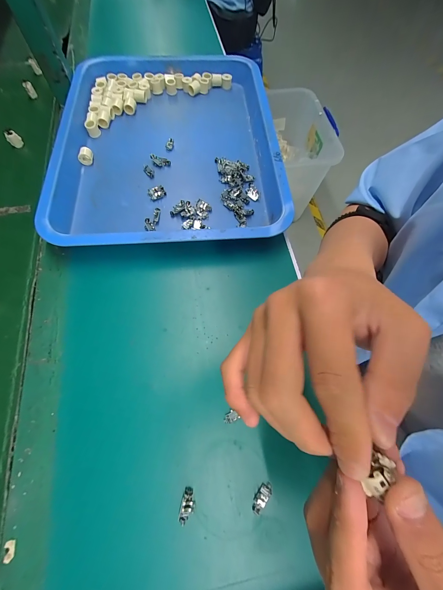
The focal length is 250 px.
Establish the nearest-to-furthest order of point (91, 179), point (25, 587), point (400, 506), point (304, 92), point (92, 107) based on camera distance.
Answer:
point (400, 506) → point (25, 587) → point (91, 179) → point (92, 107) → point (304, 92)

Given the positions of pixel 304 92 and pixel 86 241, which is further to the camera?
pixel 304 92

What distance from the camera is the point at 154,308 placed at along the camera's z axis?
0.312m

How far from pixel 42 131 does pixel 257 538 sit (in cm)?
71.0

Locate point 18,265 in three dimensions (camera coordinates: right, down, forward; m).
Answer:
(-0.282, -0.041, 0.342)

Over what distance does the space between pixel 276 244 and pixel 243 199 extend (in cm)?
9.2

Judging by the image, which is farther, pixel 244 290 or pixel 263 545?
pixel 244 290

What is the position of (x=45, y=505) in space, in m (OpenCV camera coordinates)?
(-0.164, 0.197, 0.230)

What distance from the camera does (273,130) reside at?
393 millimetres

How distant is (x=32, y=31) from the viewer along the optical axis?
1.220 feet

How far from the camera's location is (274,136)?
0.389 metres

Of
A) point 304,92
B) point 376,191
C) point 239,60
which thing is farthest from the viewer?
point 304,92

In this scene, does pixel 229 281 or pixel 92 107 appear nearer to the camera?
pixel 229 281

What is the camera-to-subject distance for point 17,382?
27.6 cm

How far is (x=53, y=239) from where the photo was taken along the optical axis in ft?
1.003

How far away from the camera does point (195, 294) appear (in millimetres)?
324

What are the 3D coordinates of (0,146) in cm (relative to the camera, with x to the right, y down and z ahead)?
(-41.9, -28.3, 46.8)

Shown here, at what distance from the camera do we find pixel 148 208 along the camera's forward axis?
0.369 metres

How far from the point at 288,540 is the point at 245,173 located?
18.08 inches

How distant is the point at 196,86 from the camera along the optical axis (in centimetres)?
48.1

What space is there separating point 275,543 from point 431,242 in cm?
31.3

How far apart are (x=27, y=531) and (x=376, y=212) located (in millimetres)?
485

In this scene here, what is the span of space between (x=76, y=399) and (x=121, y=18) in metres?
1.146
